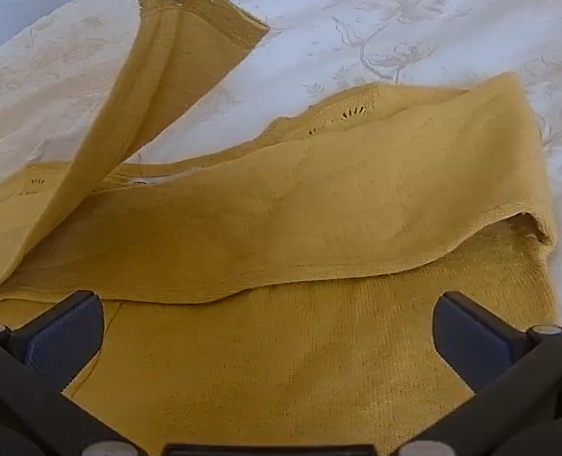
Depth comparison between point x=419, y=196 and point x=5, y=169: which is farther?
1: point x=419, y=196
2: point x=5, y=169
2
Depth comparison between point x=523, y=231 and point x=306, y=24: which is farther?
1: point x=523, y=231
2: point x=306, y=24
2
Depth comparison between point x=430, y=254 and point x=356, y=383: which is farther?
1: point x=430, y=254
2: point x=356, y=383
1
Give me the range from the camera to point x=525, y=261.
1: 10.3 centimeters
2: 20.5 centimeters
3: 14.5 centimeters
2
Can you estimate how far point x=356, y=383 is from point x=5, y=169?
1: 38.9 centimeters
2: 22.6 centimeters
1
